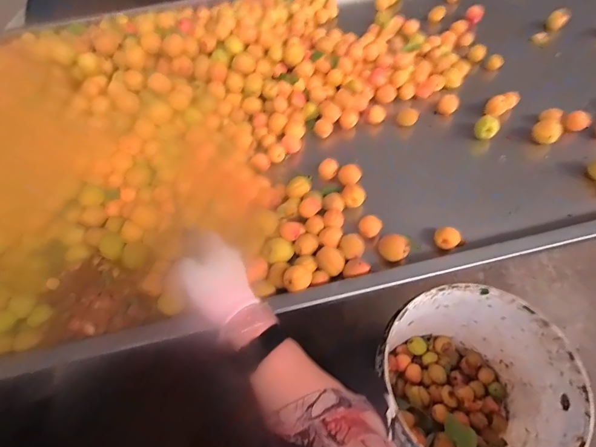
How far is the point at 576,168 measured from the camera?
2.336ft

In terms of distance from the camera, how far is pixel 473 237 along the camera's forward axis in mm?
636

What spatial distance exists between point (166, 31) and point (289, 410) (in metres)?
0.752

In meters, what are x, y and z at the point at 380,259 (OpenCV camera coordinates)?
(0.146, 0.064, 0.622)

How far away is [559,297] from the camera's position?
3.103 feet

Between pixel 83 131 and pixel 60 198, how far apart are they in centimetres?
14.3

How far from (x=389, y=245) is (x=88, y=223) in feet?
1.848

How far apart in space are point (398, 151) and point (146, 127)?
1.767 feet

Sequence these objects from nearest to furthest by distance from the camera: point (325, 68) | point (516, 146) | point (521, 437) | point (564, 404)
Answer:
point (564, 404)
point (521, 437)
point (516, 146)
point (325, 68)

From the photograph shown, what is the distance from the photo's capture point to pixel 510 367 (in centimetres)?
71.5

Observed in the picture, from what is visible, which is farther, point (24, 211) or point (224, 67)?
point (224, 67)

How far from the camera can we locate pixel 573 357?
21.84 inches

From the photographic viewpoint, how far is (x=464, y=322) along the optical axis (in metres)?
0.747

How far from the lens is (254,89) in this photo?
2.588ft

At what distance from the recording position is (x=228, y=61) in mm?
772

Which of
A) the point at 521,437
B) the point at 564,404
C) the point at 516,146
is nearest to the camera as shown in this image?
the point at 564,404

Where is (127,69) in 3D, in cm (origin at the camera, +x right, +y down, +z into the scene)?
(-36.3, -32.8, 74.9)

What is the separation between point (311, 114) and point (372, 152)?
166 mm

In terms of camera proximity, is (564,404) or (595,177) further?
(595,177)

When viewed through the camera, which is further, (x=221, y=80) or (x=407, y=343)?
(x=407, y=343)

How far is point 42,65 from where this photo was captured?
752mm

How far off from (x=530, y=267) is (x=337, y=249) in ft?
2.329

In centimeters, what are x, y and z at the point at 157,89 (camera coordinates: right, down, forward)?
(-29.7, -28.2, 74.3)
